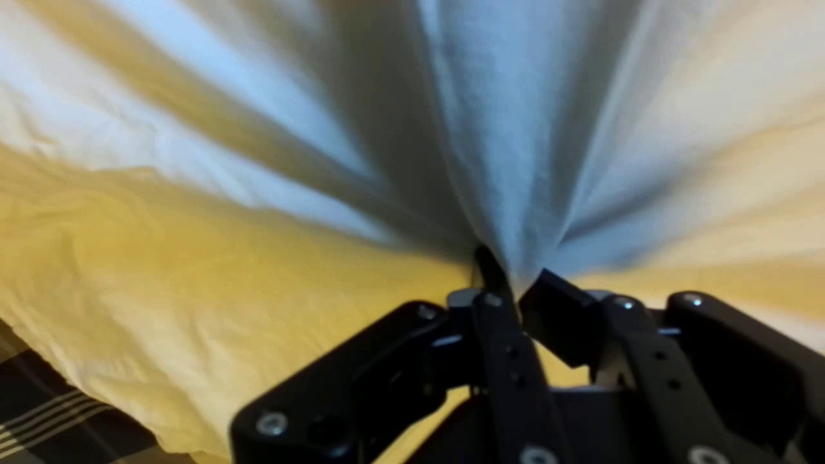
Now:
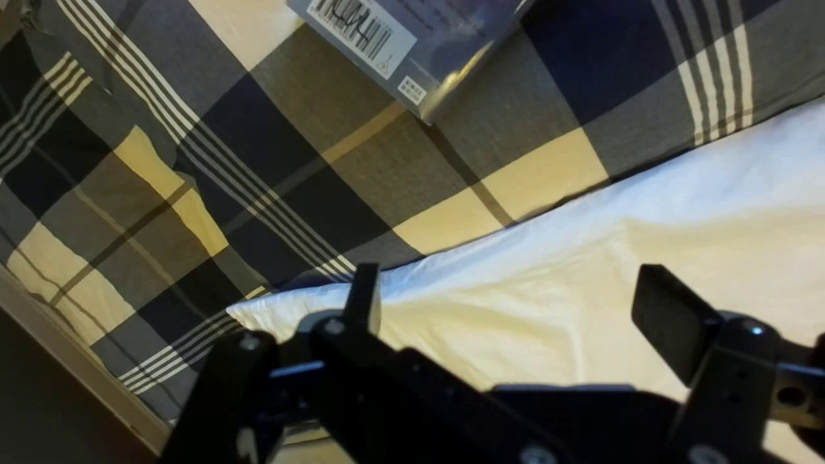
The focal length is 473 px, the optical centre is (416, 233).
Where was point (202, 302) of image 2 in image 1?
[49, 379]
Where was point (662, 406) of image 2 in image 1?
on the gripper
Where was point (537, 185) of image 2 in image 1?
hidden
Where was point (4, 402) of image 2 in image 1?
out of view
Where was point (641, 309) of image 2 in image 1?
on the gripper
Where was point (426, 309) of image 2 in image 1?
hidden
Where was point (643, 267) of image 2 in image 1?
moved
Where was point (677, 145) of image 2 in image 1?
hidden
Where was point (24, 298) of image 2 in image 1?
out of view
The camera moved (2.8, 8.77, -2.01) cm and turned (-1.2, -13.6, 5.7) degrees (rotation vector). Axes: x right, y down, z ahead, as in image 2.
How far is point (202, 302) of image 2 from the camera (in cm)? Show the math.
Same point in image 1: (49, 379)
Lens distortion: small
Corrected for the turn = (49, 379) rotated by (1.2, 13.6, -5.7) degrees = (218, 376)
Shift in y = 376 - 302 = 74 px
Pixels from centre = 376 - 233 = 143 px
Depth = (focal length · move down - pixels from centre · move ahead) / shift = (473 · 8.77 - 143 · (-2.01)) / 74 = (4148.21 - (-287.43)) / 74 = 4435.64 / 74 = 59.9 cm
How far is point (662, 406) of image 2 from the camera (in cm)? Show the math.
Same point in image 1: it moves with the camera, so can't triangulate
Depth ≈ 9.1 cm
